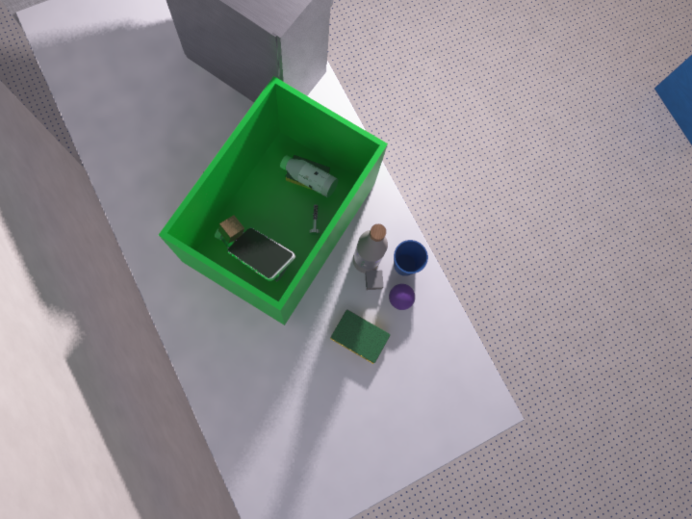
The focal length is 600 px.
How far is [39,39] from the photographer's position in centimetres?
139.5

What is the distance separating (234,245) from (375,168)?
0.331 metres

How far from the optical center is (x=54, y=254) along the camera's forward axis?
134.9cm

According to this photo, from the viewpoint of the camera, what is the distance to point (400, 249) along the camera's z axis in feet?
4.246

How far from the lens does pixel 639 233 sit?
231.8 cm

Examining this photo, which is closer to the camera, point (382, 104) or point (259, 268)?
point (259, 268)

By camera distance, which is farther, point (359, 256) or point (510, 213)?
point (510, 213)

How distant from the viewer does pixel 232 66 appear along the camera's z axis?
1.294m

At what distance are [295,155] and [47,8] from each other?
2.275ft

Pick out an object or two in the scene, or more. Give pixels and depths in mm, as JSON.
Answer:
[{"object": "bottle", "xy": [371, 248], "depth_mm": 1158}, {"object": "cube", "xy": [231, 229], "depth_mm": 1226}, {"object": "phone", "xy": [261, 253], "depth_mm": 1208}]

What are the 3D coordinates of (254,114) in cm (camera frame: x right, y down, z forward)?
(-17.6, -28.0, 115.8)

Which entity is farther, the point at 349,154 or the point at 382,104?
the point at 382,104

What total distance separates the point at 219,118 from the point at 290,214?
280mm

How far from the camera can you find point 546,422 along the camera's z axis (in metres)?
2.131

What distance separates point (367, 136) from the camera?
115.5cm

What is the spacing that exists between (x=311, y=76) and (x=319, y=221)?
1.072 ft

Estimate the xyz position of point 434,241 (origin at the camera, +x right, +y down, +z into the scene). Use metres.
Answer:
(0.333, -0.069, 2.256)

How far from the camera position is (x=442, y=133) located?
2.359 metres
